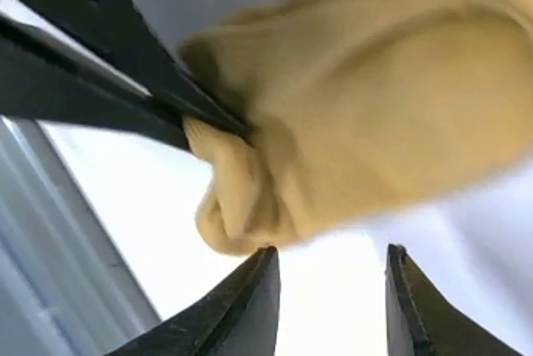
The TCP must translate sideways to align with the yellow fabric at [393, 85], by 1.6 cm to the right.
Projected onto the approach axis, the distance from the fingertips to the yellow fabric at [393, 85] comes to 4.9 cm.
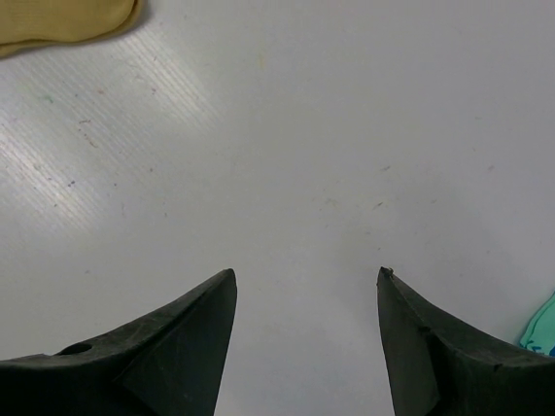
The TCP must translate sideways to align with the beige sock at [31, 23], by 21.6 cm to the left.
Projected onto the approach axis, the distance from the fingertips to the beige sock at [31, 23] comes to 22.4 cm.
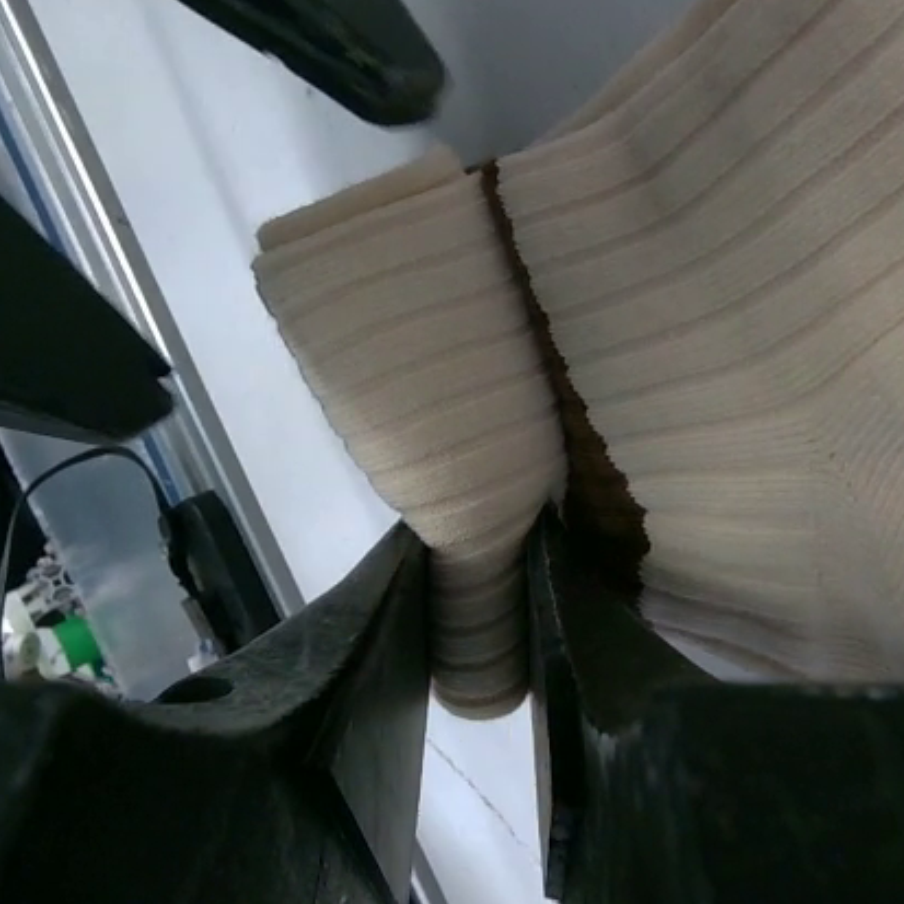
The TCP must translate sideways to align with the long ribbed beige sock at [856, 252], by 4.1 cm to the right.
